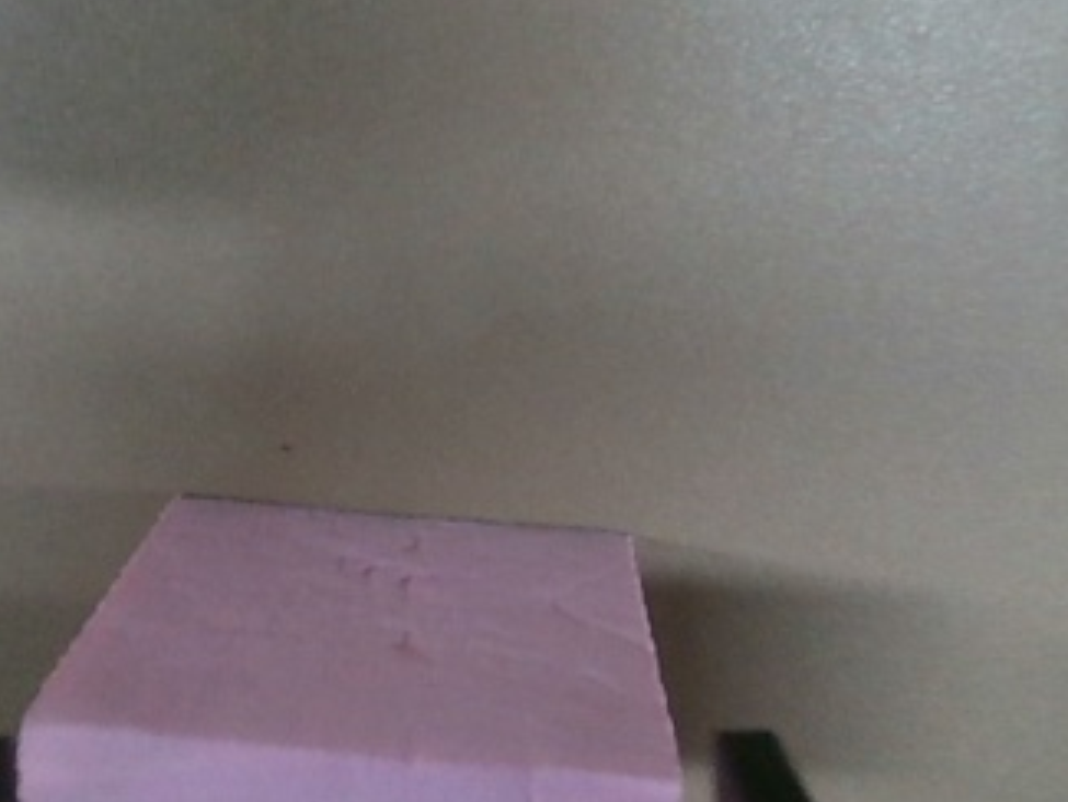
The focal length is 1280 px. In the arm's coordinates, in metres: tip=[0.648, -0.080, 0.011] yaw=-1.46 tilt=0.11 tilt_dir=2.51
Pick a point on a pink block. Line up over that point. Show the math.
Pink block: at (353, 757)
Where the gripper would land: (367, 757)
Offset right in the picture ≈ 0.005 m
Offset up in the picture ≈ 0.026 m
Picture right, in the arm's axes = (cos(yaw), sin(yaw)) = (cos(-1.46), sin(-1.46)) = (0.111, -0.994)
Picture up, in the arm's axes = (-sin(yaw), cos(yaw)) = (0.994, 0.111)
Move = offset right · picture right + offset up · picture up = 0.005 · (0.111, -0.994) + 0.026 · (0.994, 0.111) = (0.026, -0.002) m
New position = tip + move = (0.648, -0.080) + (0.026, -0.002) = (0.674, -0.082) m
Length of the move = √(0.026² + (-0.002)²) = 0.026 m
Already lined up (within 0.02 m)? 0.026 ≥ 0.02, so no
